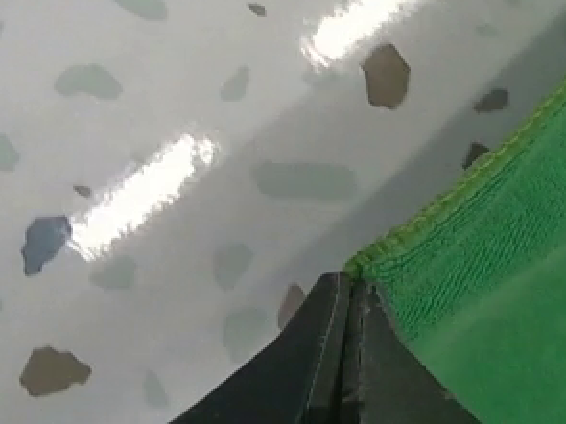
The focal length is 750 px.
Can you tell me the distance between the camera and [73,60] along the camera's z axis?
22.0 centimetres

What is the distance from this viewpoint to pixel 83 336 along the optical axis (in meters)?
0.232

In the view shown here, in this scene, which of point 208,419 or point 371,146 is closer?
point 208,419

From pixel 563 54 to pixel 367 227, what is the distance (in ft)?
0.260

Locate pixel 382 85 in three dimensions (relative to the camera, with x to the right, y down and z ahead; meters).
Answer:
(0.030, -0.037, 0.218)

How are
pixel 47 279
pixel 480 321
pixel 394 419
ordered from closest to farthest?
pixel 394 419 → pixel 480 321 → pixel 47 279

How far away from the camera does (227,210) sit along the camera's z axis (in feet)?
0.738

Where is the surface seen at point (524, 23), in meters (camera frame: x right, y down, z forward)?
(0.072, -0.056, 0.214)

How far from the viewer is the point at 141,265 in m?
0.228

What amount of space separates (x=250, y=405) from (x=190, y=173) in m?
0.142

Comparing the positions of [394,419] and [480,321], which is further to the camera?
[480,321]

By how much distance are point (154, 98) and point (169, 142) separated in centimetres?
1.3

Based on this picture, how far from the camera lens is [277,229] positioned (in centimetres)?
22.6

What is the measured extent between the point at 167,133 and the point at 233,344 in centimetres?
6.6

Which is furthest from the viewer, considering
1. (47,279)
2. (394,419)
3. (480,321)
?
(47,279)

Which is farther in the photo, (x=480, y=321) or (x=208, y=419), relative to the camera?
(x=480, y=321)

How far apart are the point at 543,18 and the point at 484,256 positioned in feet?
0.254

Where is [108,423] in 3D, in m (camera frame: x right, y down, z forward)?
(-0.051, 0.062, 0.235)

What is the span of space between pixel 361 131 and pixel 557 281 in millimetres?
73

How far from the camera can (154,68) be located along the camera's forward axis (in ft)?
0.720

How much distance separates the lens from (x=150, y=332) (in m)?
0.231

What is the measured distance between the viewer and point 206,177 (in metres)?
0.224

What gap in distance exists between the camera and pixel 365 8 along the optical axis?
0.215 m
